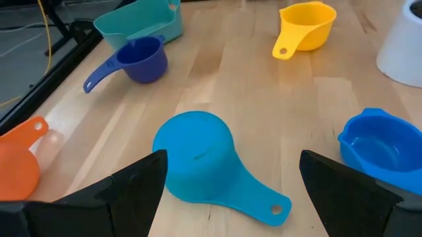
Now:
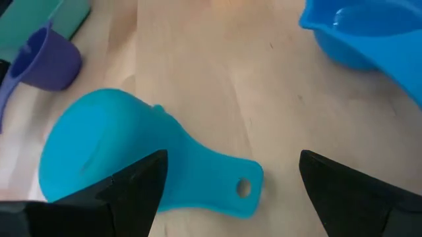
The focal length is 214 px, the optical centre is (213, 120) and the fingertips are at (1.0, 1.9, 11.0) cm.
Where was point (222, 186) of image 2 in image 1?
[260, 203]
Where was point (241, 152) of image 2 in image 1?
[275, 186]
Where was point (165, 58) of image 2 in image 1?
[235, 103]
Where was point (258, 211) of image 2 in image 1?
[283, 225]
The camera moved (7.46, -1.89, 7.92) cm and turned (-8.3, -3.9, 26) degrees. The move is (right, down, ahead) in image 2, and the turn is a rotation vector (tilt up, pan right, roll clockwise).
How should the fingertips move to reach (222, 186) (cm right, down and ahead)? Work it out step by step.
Same point in image 1: (260, 203)
Lens distortion: small
Corrected for the turn = (260, 203) rotated by (8.3, 3.9, -26) degrees = (298, 140)
Parallax in x = 298 - 222 = 76 px
Pixels from centre = 298 - 213 = 85 px
Depth = (focal length · move right - pixels from centre · move ahead) / parallax = (214 · 7.46 - 85 · 7.92) / 76 = (1596.44 - 673.2) / 76 = 923.24 / 76 = 12.1 cm
Right of the camera = (x - centre x) · depth / focal length = (222 - 213) · 12.1 / 214 = 0.5 cm
Down from the camera = (y - centre y) · depth / focal length = (186 - 120) · 12.1 / 214 = 3.7 cm
From the fingertips = (right, down, depth) - fingertips = (0.5, 3.7, 12.1) - (1.0, 1.9, 11.0) = (-0.5, 1.8, 1.1) cm
Between the fingers? no
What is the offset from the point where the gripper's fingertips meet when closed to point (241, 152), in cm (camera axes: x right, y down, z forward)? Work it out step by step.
Same point in image 1: (275, 186)
Lens distortion: small
Corrected for the turn = (275, 186) rotated by (8.3, 3.9, -26) degrees = (305, 119)
Parallax in x = 305 - 241 = 64 px
Pixels from centre = 305 - 213 = 92 px
Depth = (focal length · move right - pixels from centre · move ahead) / parallax = (214 · 7.46 - 92 · 7.92) / 64 = (1596.44 - 728.64) / 64 = 867.8 / 64 = 13.6 cm
Right of the camera = (x - centre x) · depth / focal length = (241 - 213) · 13.6 / 214 = 1.8 cm
Down from the camera = (y - centre y) · depth / focal length = (152 - 120) · 13.6 / 214 = 2.0 cm
From the fingertips = (right, down, depth) - fingertips = (1.8, 2.0, 13.6) - (1.0, 1.9, 11.0) = (0.8, 0.1, 2.6) cm
Between the fingers? no
